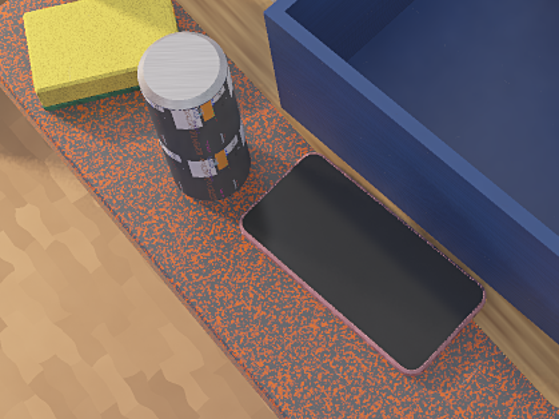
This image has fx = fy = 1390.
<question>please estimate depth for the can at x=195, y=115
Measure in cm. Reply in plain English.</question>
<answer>In camera coordinates, the can at x=195, y=115 has a depth of 81.3cm.</answer>
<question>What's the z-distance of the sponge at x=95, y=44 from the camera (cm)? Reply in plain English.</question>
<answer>The camera's distance to the sponge at x=95, y=44 comes out to 94.8cm.</answer>
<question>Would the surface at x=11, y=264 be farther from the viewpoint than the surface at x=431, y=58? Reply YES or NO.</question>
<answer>YES</answer>
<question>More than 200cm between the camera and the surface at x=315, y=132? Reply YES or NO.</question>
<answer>NO</answer>
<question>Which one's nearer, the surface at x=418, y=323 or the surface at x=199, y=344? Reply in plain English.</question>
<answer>For the surface at x=418, y=323 versus the surface at x=199, y=344, closer to the camera is the surface at x=418, y=323.</answer>
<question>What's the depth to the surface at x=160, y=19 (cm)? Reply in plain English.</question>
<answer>The estimated depth of the surface at x=160, y=19 from the camera is 95.2cm.</answer>
